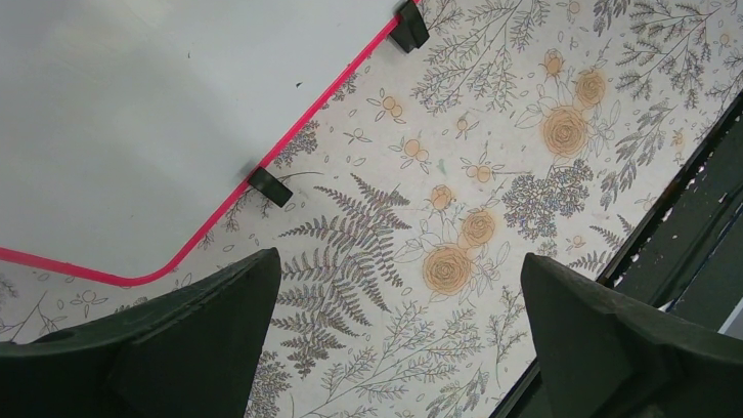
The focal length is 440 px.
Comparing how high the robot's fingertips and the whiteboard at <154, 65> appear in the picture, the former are lower.
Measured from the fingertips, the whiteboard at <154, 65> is 15.4cm away.
